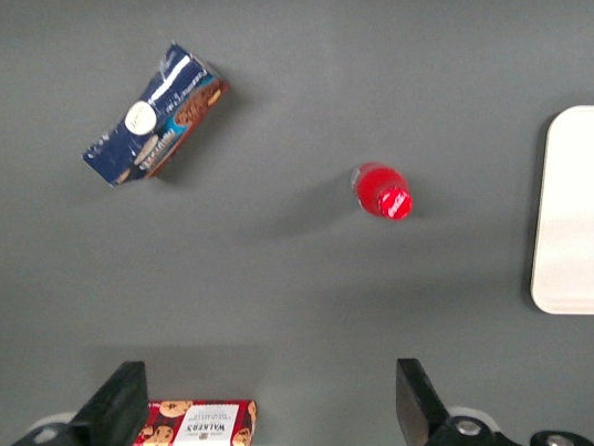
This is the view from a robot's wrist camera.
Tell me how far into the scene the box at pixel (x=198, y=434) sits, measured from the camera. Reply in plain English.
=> It's 57.0 centimetres away.
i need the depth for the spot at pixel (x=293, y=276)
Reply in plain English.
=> Around 58.1 centimetres.
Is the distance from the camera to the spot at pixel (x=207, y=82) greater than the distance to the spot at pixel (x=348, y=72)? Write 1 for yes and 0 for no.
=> 0
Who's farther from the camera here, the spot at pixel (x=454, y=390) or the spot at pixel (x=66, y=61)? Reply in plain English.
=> The spot at pixel (x=454, y=390) is deeper.
